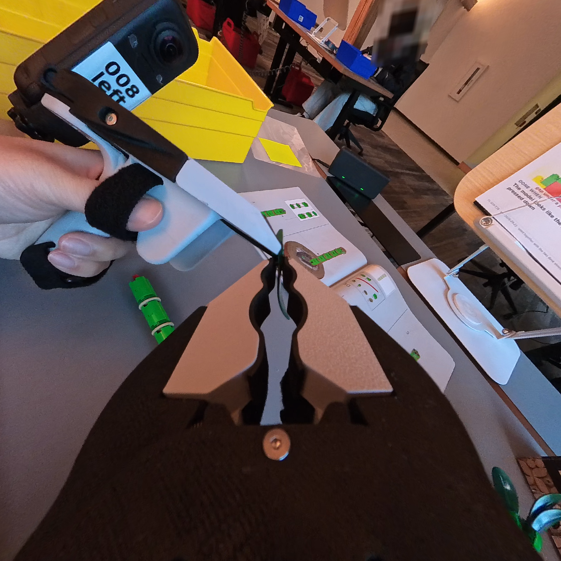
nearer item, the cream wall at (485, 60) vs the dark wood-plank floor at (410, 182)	dark wood-plank floor
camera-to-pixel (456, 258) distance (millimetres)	2459
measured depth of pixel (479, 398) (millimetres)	324
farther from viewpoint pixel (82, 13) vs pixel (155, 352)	pixel (82, 13)
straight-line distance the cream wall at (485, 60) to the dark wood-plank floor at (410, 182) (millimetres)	4418
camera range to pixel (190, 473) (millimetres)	46
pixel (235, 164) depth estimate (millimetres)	399
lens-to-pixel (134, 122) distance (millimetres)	110
